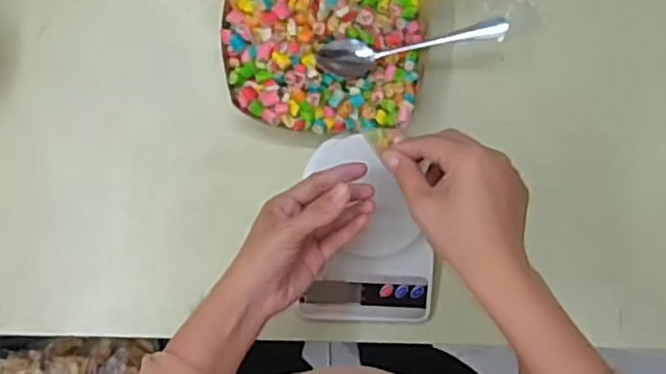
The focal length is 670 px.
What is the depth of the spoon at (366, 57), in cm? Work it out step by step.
Opposite edges: (315, 61), (507, 35)
True span across the line of sight ≈ 17.2 cm
Apparent span = √((507 − 315)² + (61 − 35)²) = 194 px
Depth = focal length × true span / apparent span = 670 × 17.2 / 194 = 59.4 cm
